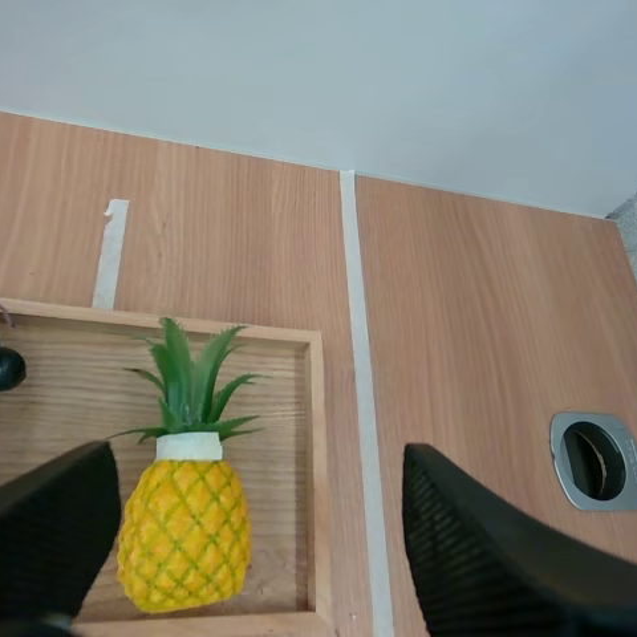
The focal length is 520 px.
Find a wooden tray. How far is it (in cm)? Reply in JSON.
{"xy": [78, 397], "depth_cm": 27.5}
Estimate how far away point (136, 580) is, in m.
0.206
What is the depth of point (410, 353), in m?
0.358
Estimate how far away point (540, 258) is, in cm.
43.5
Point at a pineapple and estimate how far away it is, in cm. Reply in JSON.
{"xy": [185, 538], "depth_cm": 21.1}
